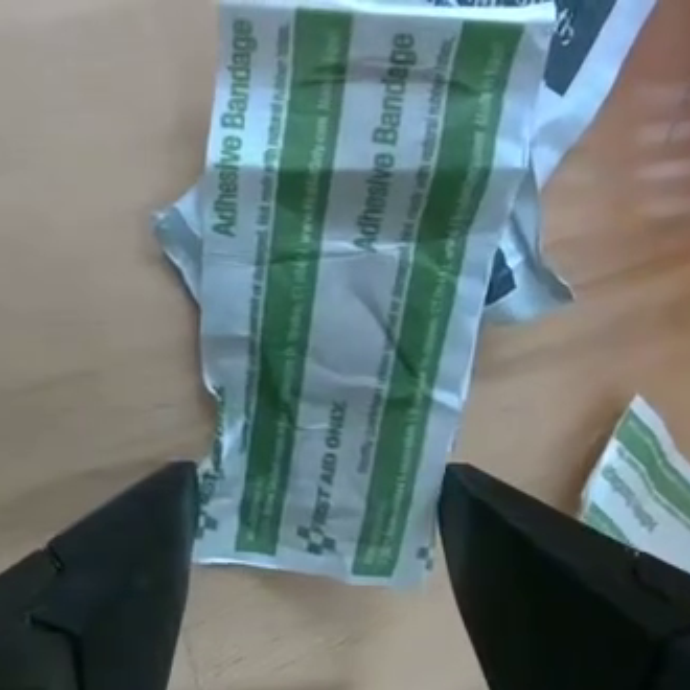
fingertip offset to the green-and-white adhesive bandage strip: 0.5 centimetres to the right, 3.7 centimetres up, 1.3 centimetres back.
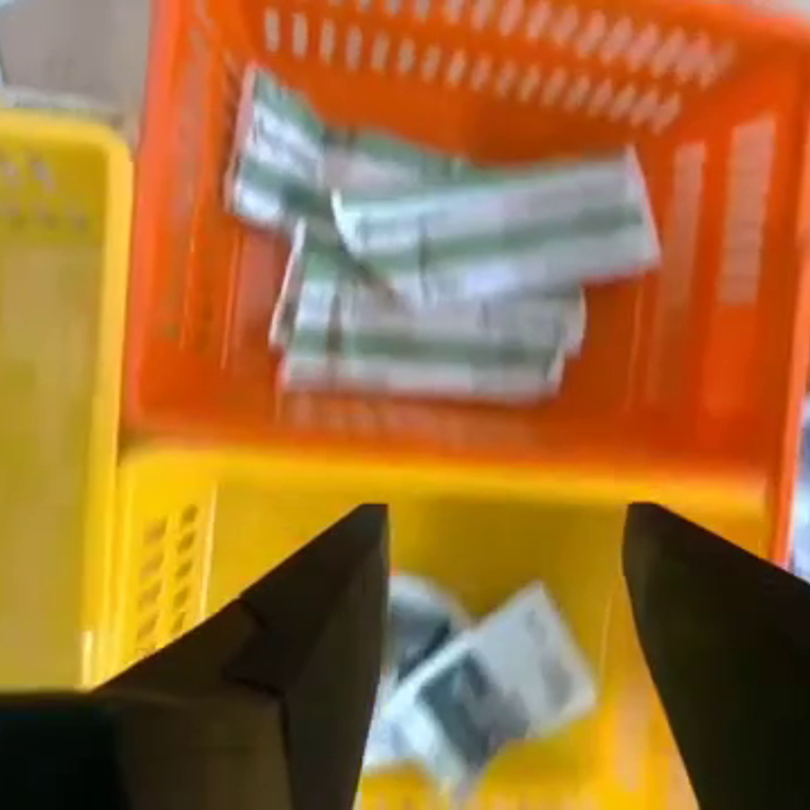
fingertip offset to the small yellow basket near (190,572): 7.8 centimetres to the left, 5.3 centimetres down, 6.8 centimetres forward.
